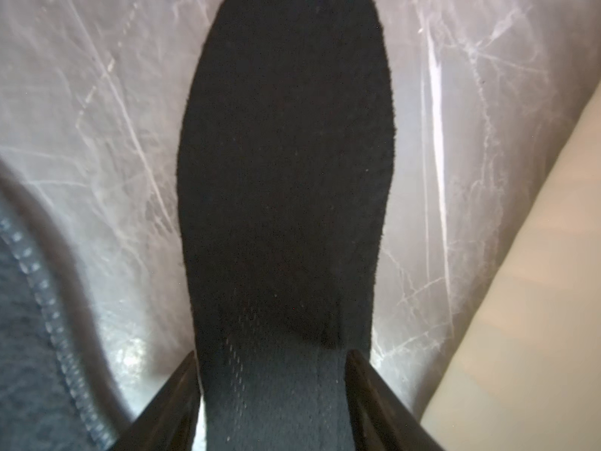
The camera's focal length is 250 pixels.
Measured at the fingertips, my distance to the black insole seen at (288, 144) is 76 millimetres.
